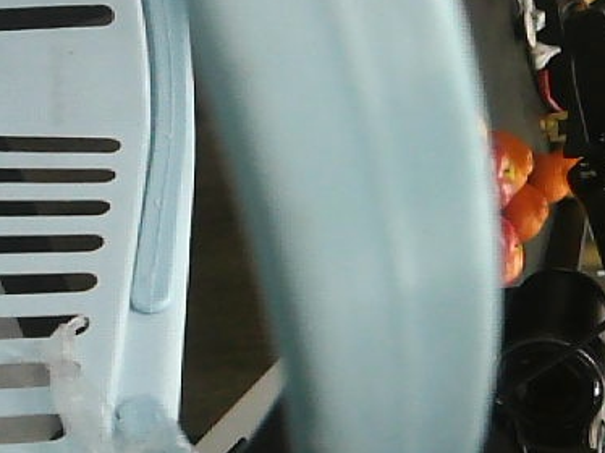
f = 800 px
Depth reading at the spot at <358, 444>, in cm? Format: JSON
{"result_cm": 6.1}

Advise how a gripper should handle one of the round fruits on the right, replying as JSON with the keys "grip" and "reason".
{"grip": "gentle, around the sides", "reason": "fruit can bruise if squeezed hard"}

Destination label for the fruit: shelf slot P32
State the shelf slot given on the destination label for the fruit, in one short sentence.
The fruit should go to shelf slot P32.

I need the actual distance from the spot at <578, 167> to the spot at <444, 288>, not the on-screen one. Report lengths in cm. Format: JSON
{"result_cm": 35.9}

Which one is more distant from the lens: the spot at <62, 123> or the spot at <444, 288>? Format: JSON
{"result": "spot at <62, 123>"}

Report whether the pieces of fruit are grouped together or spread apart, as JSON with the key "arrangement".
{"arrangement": "grouped together"}

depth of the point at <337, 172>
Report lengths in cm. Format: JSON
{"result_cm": 5.5}

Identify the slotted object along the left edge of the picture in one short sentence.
It is a light blue plastic piece with a row of long rounded slots, perhaps part of a chair or basket.

